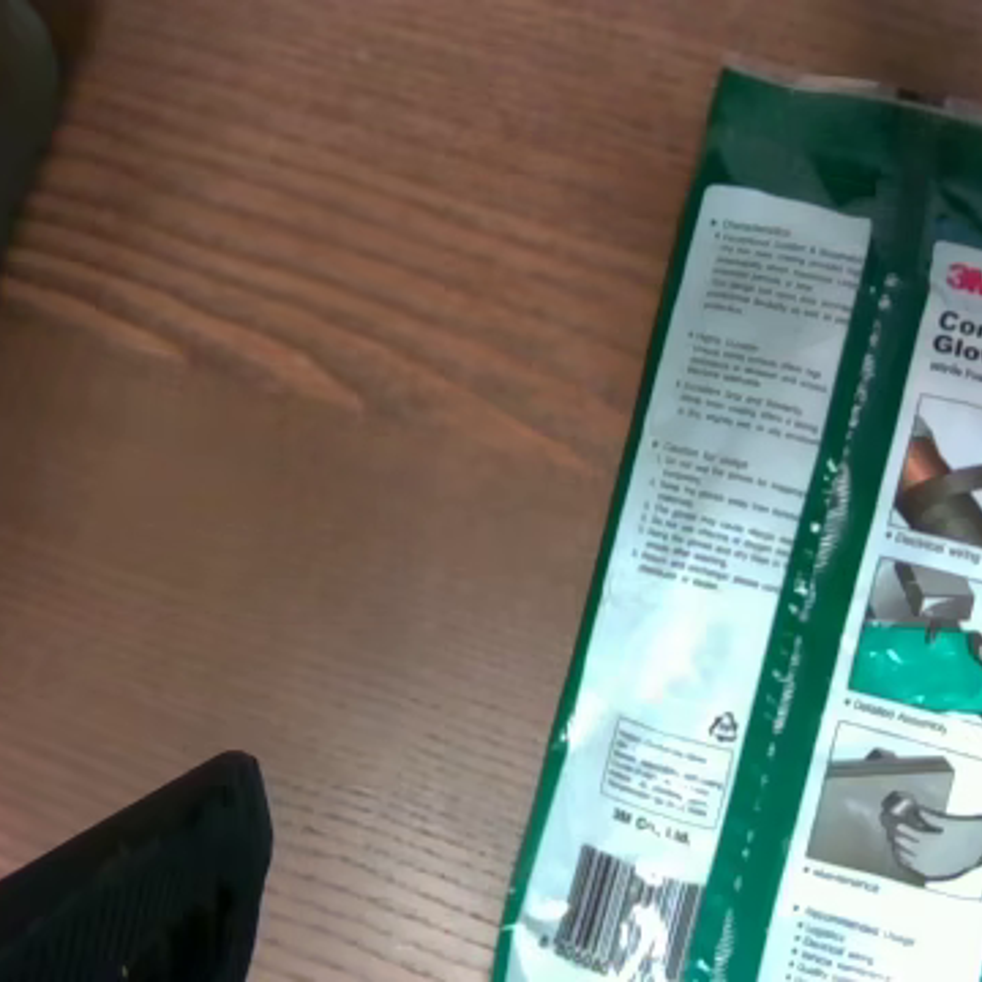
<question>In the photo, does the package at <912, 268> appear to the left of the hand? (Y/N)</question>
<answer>N</answer>
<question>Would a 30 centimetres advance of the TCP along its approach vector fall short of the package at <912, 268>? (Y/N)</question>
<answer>N</answer>
